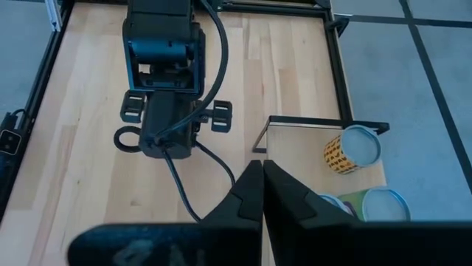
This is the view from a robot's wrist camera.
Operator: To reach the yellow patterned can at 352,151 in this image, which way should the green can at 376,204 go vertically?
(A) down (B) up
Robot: (B) up
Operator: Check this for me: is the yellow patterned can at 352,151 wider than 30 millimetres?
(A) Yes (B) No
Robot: (A) Yes
